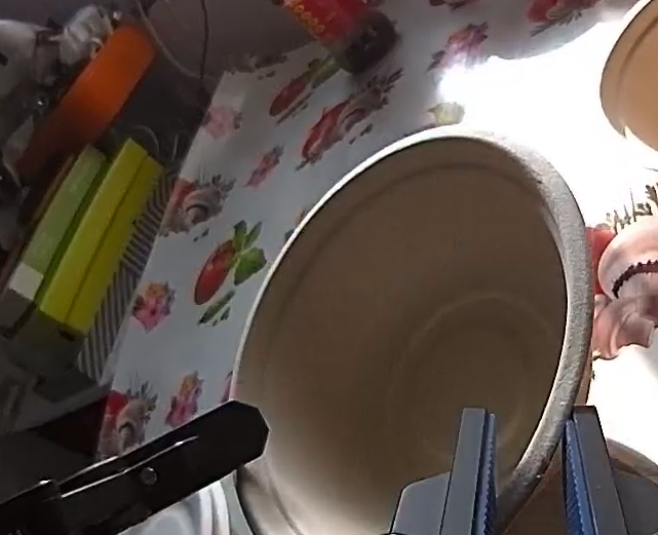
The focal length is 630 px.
closer to viewer point (617, 333) vs point (269, 476): Point (269, 476)
point (323, 18) z-depth: 54.8 centimeters
point (353, 100) vs point (261, 482) nearer: Point (261, 482)
3D dist point (417, 303) to point (261, 482): 7.7 centimeters
camera-to-point (322, 83) distance: 65.9 centimeters
point (417, 303) observed depth: 20.8 centimeters
